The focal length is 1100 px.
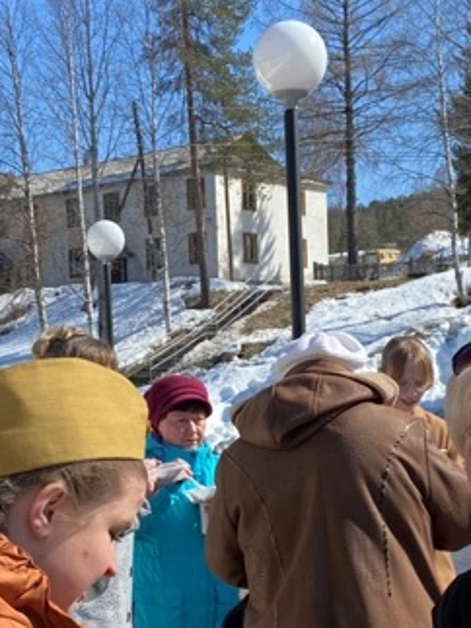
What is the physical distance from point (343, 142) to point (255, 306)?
20.6 feet

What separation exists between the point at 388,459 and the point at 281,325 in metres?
28.6

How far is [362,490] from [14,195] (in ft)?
134

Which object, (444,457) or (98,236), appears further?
(98,236)

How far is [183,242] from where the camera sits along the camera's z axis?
44.9 m

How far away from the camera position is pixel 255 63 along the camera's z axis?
7.91 metres

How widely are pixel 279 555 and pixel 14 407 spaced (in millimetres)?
1831

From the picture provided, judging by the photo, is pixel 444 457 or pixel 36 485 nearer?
pixel 36 485

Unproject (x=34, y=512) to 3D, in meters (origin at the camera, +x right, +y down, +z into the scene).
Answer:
(-0.28, 0.28, 1.53)

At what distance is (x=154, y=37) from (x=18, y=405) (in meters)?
36.9

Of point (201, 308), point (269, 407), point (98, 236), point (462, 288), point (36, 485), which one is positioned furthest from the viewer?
point (201, 308)

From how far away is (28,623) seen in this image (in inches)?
53.4

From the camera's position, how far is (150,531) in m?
4.31

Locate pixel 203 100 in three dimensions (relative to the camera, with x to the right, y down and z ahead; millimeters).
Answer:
(-1079, -7132, 38419)

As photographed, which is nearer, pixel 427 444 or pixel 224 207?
pixel 427 444

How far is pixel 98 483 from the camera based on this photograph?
157 cm

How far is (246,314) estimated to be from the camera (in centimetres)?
3508

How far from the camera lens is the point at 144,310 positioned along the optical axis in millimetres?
37947

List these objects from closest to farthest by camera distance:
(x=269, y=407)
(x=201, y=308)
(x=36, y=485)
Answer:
(x=36, y=485) < (x=269, y=407) < (x=201, y=308)

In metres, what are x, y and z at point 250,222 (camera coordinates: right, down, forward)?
(0.61, -3.70, 46.30)

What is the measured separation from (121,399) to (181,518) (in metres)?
2.75

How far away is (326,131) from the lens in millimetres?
37714

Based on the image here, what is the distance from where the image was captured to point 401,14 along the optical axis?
3494cm
